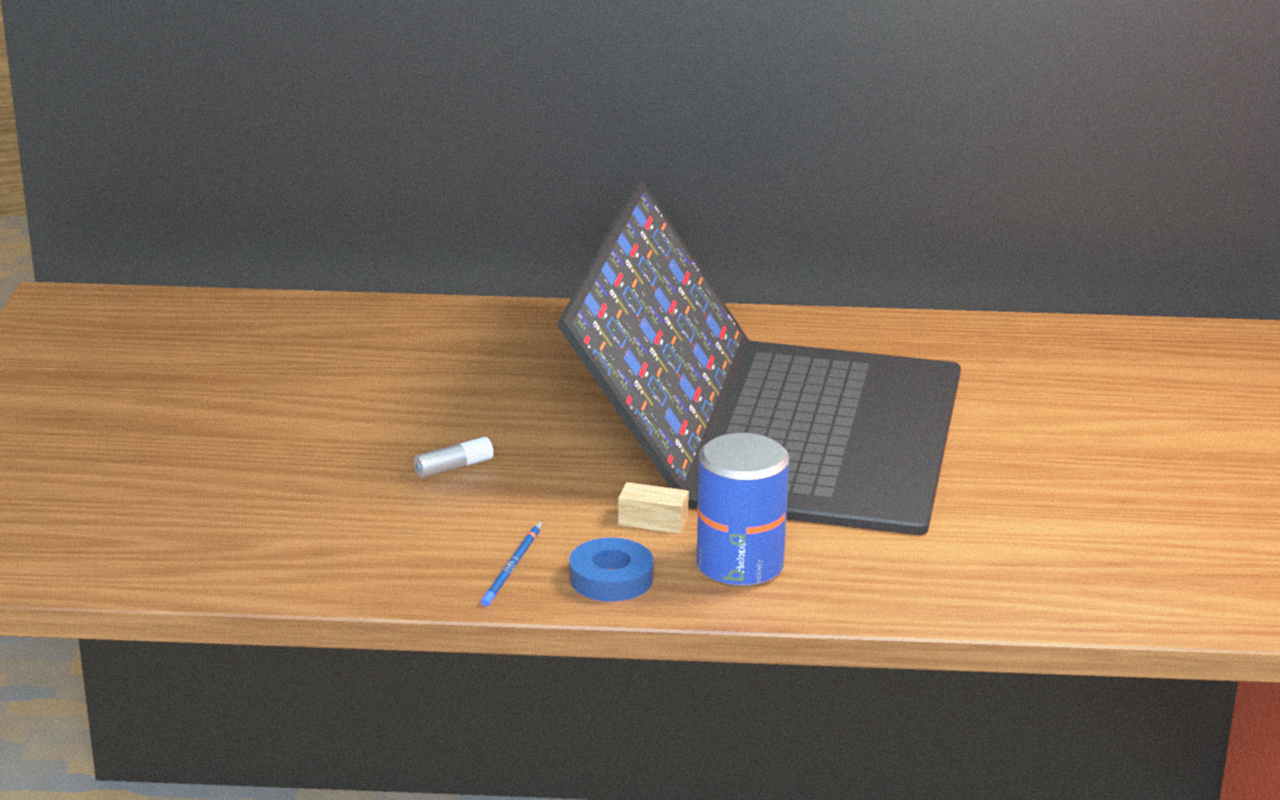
[INFO] the pen located at x=511, y=564 depth (from camera): 197 cm
[INFO] 3D dist the can located at x=742, y=509 to the pen located at x=511, y=564: 20 cm
[INFO] the block located at x=653, y=508 depth (from camera): 203 cm
[INFO] estimated depth of point x=778, y=483: 192 cm
[INFO] sensor-to-point x=559, y=343 distance: 235 cm
[INFO] point x=185, y=767 depth value: 285 cm
[INFO] the can located at x=742, y=509 or point x=137, y=260 in front: The can located at x=742, y=509
